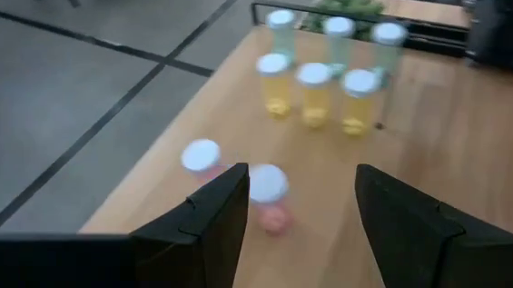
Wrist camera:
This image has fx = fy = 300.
> Please say distance from gripper finger tip until the pink bottle at 268,179.
3.2 in.
